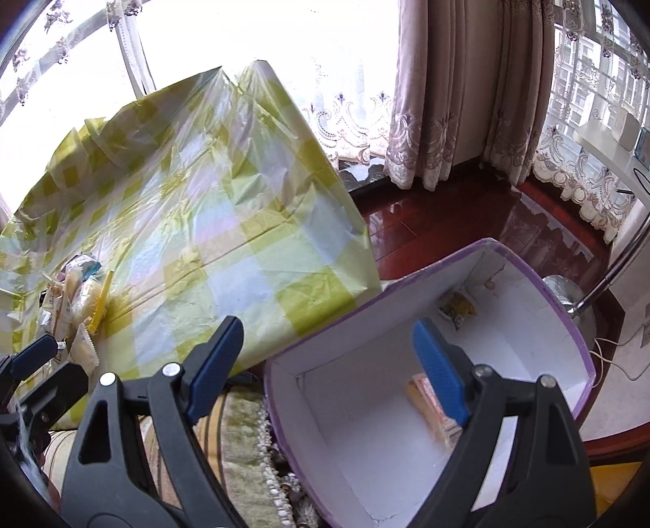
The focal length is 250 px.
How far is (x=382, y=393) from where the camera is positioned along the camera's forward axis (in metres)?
0.260

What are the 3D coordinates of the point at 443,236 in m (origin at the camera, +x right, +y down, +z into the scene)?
(0.535, -0.076, 1.081)

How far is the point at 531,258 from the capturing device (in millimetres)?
1014

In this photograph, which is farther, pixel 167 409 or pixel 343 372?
pixel 343 372

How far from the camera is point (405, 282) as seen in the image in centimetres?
24.4

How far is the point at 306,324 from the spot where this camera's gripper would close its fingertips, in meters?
0.080

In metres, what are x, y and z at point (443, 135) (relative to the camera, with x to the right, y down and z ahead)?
(0.496, -0.507, 0.912)

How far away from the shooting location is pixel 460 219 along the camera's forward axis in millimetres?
1143

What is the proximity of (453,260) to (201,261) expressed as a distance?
28.3 centimetres

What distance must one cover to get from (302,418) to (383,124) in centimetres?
119.3

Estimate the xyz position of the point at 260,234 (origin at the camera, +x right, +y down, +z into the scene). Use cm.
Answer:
(-7.6, -2.1, 26.9)

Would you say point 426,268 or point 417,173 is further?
point 417,173

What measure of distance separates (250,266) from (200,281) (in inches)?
2.33

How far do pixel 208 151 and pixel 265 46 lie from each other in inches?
22.06

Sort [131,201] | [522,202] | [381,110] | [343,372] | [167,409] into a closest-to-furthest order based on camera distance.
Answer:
[167,409], [343,372], [131,201], [381,110], [522,202]

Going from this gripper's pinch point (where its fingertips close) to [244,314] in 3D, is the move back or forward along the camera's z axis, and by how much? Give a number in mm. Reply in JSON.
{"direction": "forward", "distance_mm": 82}

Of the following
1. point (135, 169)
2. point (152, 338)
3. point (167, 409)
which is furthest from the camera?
point (135, 169)

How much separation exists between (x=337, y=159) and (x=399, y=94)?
40.7cm

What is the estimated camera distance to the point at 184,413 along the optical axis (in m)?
0.054

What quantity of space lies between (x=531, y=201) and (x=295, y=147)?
5.732 feet

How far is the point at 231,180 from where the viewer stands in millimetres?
332

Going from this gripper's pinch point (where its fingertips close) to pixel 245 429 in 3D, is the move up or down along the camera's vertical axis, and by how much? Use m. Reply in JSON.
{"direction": "down", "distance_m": 0.101}

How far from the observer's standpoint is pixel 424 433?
0.721ft

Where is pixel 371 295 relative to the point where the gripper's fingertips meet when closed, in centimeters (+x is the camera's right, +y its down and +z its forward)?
(3.7, 0.1, 9.1)

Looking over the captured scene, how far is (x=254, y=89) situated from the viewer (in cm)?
28.7

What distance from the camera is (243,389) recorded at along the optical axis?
192 mm

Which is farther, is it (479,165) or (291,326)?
(479,165)
